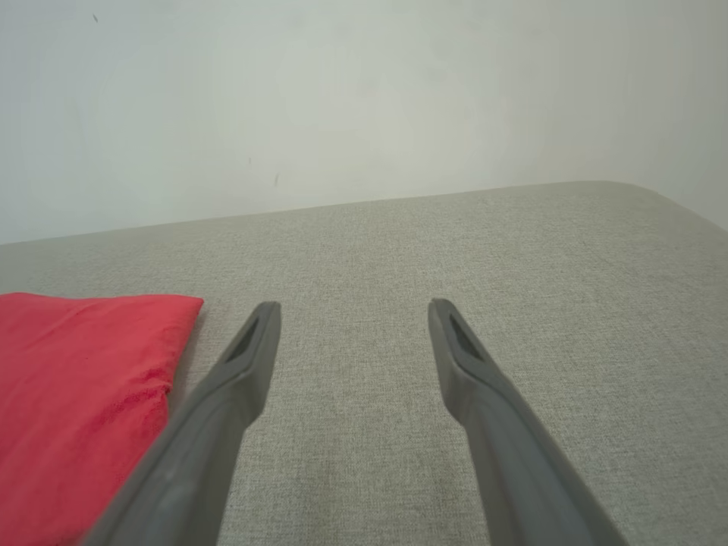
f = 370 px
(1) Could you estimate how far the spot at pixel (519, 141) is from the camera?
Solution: 22.4 inches
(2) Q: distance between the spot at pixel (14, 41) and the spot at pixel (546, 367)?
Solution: 29.5 inches
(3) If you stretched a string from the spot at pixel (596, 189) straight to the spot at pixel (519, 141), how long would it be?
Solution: 6.6 inches
